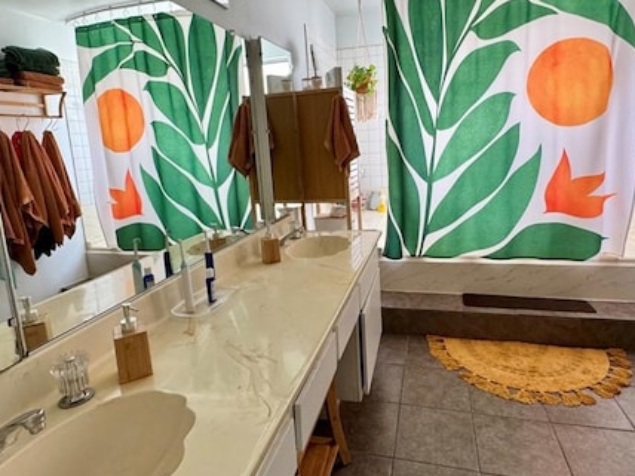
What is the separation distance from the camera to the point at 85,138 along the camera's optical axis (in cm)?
110

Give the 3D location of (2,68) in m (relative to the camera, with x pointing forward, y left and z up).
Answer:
(0.86, 0.72, 0.39)

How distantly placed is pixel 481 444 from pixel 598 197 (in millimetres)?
1717

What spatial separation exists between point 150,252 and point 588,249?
2.66m

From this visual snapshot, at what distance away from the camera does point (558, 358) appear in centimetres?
233

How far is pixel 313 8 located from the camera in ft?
9.12

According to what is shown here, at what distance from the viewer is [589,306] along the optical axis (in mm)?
2513

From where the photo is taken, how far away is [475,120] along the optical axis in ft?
8.08

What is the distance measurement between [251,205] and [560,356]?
81.3 inches

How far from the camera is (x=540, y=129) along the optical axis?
2355 millimetres

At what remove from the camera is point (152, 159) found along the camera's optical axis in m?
1.38

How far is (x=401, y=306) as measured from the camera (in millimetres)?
2734

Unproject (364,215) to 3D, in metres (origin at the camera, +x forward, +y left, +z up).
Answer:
(4.02, -0.51, 0.26)

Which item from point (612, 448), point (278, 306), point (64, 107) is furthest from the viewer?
point (612, 448)

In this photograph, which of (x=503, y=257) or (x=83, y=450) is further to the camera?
(x=503, y=257)

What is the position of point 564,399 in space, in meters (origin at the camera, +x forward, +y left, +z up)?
(2.01, -1.28, -0.82)

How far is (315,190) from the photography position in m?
2.43

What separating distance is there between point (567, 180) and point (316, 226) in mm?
1708

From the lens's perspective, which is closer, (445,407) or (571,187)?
(445,407)

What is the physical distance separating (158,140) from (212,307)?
651mm

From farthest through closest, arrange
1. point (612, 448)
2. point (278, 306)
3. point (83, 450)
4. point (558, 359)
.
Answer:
point (558, 359) > point (612, 448) > point (278, 306) > point (83, 450)

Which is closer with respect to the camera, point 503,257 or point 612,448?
point 612,448

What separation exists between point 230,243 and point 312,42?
71.8 inches
